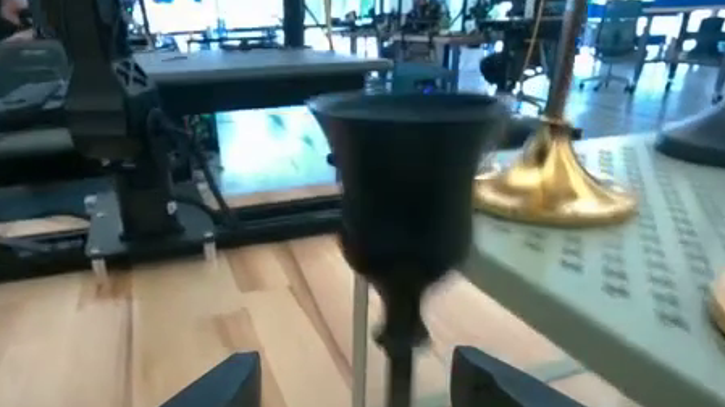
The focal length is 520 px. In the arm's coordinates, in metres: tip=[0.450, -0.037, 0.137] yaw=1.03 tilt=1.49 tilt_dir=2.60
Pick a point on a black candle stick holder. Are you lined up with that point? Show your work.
Black candle stick holder: at (401, 228)
Where the gripper would land, going straight down: (362, 367)
Gap right in the picture ≈ 0.004 m
Gap up in the picture ≈ -0.011 m, ignoring height (the point only appears above the landing spot because of the viewpoint)
Picture right, in the arm's axes = (cos(yaw), sin(yaw)) = (cos(1.03), sin(1.03)) = (0.515, 0.857)
Picture up, in the arm's axes = (-sin(yaw), cos(yaw)) = (-0.857, 0.515)
Move = gap right · picture right + gap up · picture up = 0.004 · (0.515, 0.857) + (-0.011) · (-0.857, 0.515) = (0.011, -0.002) m
Goal = tip + move = (0.450, -0.037) + (0.011, -0.002) = (0.461, -0.039) m
Length of the move = √(0.011² + (-0.002)²) = 0.011 m
Lined up (within 0.02 m)? 0.011 < 0.02, so yes
